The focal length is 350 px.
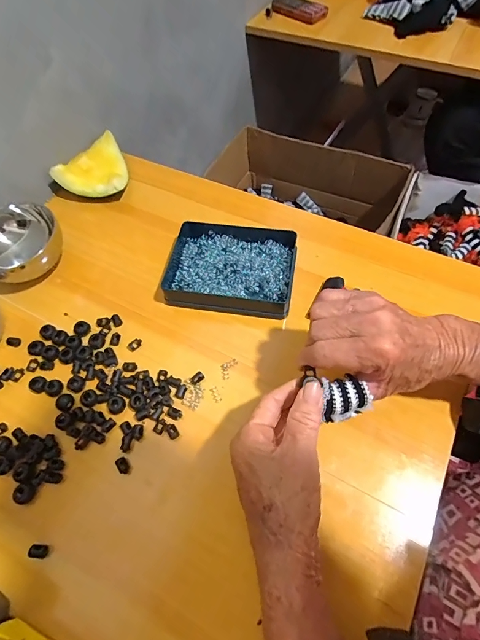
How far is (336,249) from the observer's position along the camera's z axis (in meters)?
0.44

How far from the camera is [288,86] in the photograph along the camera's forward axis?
1264 millimetres

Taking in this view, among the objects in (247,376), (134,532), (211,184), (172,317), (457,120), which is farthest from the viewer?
(457,120)

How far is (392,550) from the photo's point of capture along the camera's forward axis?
0.28m

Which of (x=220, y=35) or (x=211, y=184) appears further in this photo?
(x=220, y=35)

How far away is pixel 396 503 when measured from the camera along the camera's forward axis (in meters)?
0.30

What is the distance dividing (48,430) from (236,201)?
367mm

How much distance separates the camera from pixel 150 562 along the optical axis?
0.944 ft

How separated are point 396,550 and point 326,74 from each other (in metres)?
1.40

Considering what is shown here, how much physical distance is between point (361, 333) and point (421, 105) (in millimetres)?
1128

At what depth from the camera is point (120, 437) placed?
1.120 feet

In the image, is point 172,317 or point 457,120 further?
point 457,120

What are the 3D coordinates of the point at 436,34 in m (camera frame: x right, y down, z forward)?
(0.411, -0.598, 0.727)

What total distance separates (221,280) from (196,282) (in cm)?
3.0

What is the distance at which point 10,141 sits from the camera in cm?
46.4

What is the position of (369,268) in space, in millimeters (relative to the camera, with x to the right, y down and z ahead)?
(158, -63, 424)

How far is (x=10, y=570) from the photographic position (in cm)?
29.2

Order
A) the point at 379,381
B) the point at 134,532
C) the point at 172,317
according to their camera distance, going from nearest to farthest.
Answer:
1. the point at 379,381
2. the point at 134,532
3. the point at 172,317

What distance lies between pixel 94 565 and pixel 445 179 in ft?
3.19

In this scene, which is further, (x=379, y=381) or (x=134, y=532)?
(x=134, y=532)

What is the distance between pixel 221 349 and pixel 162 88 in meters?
0.56

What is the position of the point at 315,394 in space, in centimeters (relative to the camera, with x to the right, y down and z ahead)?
(5.6, 5.6, 26.0)

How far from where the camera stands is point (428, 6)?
70.4 centimetres
